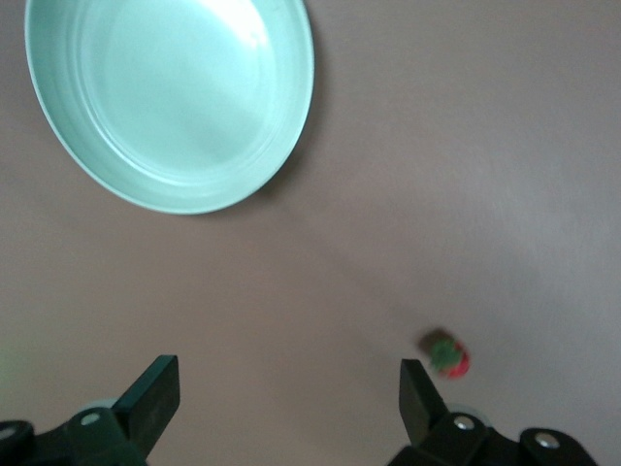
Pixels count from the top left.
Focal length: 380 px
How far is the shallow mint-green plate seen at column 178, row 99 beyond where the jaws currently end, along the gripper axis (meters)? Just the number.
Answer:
0.123
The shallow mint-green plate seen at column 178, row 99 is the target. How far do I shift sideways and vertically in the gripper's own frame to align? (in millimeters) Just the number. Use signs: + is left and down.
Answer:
[89, -153]
